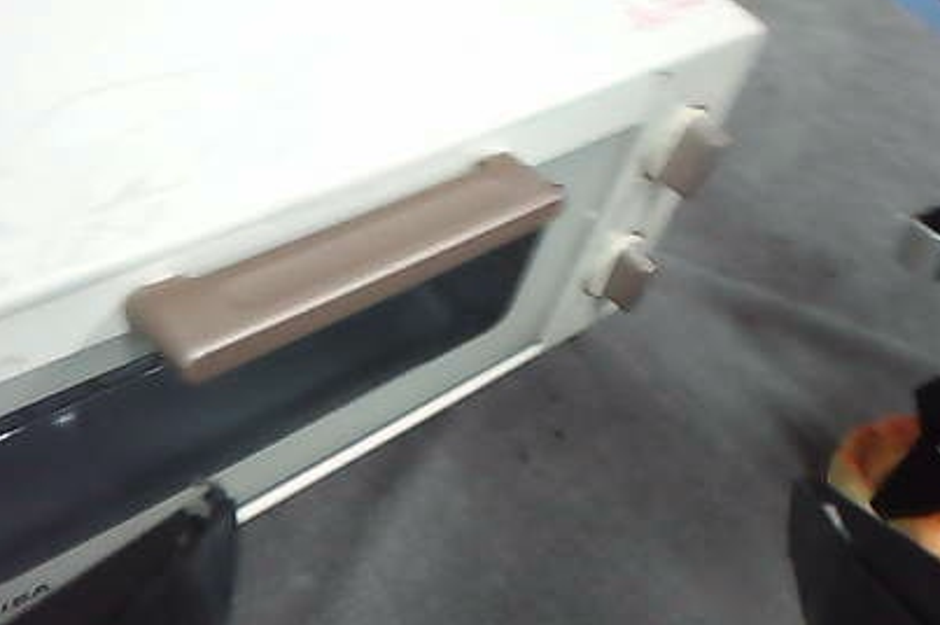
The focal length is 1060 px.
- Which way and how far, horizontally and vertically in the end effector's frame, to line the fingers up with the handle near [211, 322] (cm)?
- Left 8 centimetres / down 4 centimetres.
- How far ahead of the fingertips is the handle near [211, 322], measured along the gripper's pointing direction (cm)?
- 14 centimetres.
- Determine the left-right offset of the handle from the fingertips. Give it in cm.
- Left 8 centimetres.
